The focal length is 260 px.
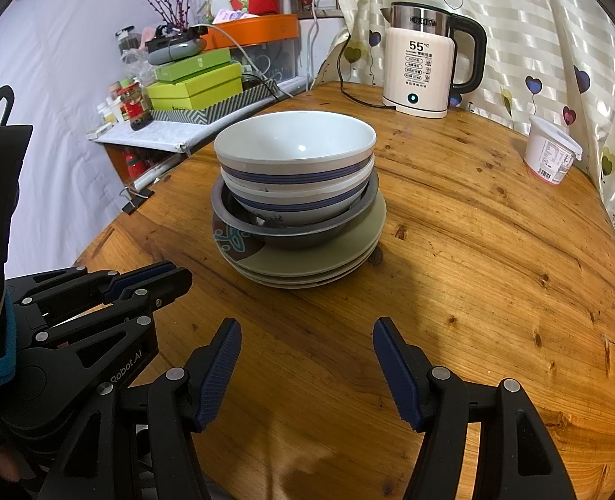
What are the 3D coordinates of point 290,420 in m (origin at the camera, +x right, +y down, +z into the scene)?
(-0.011, 0.109, 0.139)

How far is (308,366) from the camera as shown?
0.535 ft

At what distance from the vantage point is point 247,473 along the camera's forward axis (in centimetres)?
11.4

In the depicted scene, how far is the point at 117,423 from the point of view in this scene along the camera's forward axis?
1.83 inches

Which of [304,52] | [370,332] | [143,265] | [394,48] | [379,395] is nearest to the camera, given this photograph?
[379,395]

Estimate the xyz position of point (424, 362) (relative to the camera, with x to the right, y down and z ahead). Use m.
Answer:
(0.042, 0.040, 0.080)

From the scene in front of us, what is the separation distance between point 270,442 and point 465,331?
0.531 ft

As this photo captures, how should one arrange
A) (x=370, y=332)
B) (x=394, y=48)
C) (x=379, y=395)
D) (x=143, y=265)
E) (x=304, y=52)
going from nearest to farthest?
(x=379, y=395)
(x=370, y=332)
(x=143, y=265)
(x=394, y=48)
(x=304, y=52)

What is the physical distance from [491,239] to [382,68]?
0.539m

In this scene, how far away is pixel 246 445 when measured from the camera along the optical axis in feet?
0.420

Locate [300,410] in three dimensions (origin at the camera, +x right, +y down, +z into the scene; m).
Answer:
(-0.005, 0.103, 0.144)

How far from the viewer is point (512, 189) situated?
0.272 m

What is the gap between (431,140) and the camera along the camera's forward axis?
35.4cm

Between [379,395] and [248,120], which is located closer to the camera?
[379,395]

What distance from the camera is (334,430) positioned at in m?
0.133

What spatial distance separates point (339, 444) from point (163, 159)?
1057 mm

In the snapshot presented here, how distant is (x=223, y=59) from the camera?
17.32 inches

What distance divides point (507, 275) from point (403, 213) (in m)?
0.125

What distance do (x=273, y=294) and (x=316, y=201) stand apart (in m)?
0.089

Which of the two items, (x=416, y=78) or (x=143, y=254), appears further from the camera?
(x=416, y=78)

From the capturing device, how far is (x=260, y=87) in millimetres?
512

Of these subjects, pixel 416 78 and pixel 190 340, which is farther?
pixel 416 78

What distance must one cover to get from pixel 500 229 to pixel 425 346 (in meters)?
0.172
